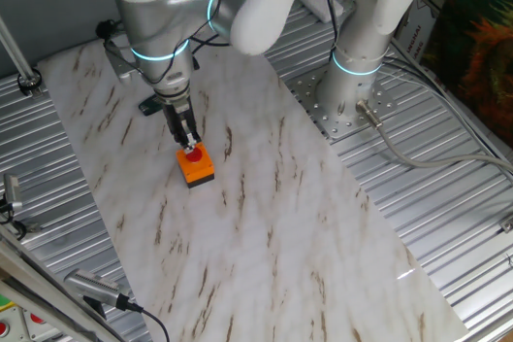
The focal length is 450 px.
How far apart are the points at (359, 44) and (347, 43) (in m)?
0.030
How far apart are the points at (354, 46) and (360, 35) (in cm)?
3.4
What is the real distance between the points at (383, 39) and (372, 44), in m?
0.025
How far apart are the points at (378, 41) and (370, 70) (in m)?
0.099
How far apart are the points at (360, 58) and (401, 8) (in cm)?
14.9
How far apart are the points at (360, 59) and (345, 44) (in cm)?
5.1
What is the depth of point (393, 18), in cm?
94.6
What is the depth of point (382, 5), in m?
0.892
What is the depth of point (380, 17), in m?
0.921
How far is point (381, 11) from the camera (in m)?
0.904
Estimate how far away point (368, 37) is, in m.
0.989
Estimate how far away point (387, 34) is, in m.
0.993
